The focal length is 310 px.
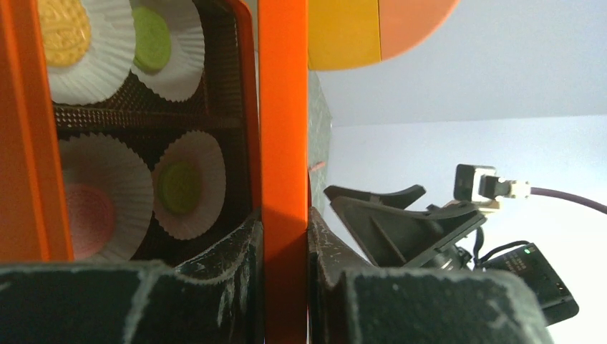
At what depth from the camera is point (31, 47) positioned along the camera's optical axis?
0.111m

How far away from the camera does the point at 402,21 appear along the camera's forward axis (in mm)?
291

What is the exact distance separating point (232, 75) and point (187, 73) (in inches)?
1.70

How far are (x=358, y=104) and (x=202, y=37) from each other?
0.668 metres

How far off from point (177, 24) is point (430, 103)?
751 mm

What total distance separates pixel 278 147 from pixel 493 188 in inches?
10.97

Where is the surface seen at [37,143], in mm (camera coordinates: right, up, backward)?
(-101, 12, -116)

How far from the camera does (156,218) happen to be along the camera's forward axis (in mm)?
226

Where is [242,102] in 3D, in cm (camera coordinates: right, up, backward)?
(-5.8, 6.9, -29.9)

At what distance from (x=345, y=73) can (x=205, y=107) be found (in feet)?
1.811

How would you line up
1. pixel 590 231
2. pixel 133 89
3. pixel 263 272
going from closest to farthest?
pixel 263 272 < pixel 133 89 < pixel 590 231

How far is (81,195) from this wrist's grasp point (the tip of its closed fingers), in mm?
126

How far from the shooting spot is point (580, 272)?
69.7 cm

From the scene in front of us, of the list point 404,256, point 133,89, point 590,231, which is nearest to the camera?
point 133,89

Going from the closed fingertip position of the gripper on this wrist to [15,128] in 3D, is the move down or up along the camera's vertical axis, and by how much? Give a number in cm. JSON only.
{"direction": "up", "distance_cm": 3.4}

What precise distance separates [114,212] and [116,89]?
0.078 meters

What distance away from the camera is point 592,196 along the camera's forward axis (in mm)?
748

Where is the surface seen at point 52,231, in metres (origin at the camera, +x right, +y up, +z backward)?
(-0.100, -0.023, -0.122)

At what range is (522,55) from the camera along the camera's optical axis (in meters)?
0.652

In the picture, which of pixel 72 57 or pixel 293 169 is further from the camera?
pixel 72 57

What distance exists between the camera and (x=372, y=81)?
0.789 metres

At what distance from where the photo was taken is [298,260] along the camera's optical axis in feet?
0.271

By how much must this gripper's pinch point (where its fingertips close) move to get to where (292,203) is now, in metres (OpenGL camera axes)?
(0.002, 0.007, 0.039)

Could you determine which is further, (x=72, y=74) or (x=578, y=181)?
(x=578, y=181)

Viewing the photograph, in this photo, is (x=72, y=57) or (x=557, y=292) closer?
(x=72, y=57)

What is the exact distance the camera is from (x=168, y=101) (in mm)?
242

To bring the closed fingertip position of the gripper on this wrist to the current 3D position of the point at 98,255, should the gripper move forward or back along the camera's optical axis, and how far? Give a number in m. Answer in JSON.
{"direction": "forward", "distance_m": 0.035}
